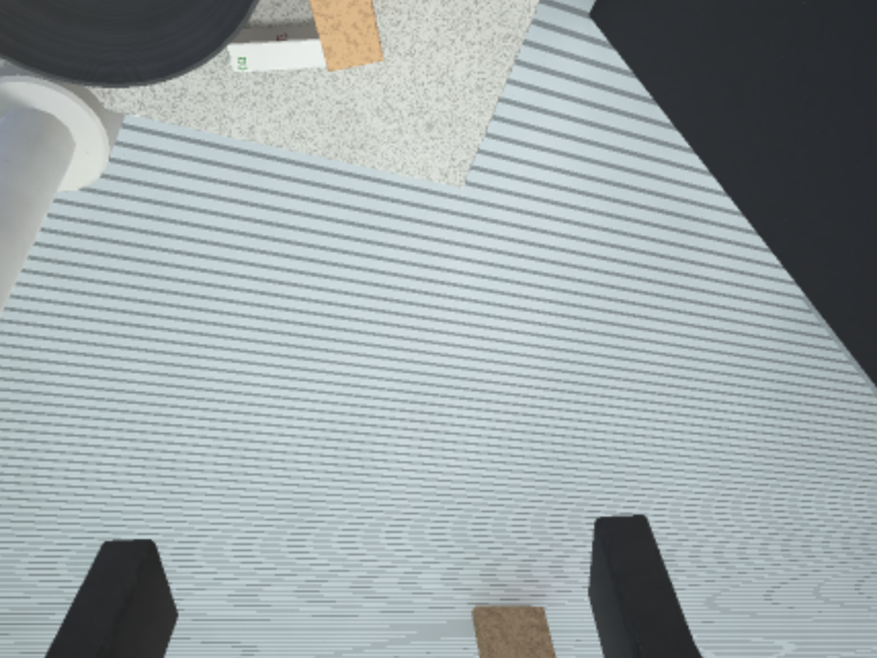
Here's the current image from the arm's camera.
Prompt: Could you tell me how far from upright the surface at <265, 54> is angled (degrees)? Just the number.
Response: 89

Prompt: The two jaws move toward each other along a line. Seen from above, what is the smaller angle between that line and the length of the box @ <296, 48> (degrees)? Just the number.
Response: 2

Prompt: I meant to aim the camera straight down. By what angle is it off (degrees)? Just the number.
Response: 45

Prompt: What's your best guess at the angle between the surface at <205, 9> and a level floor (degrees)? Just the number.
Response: 55

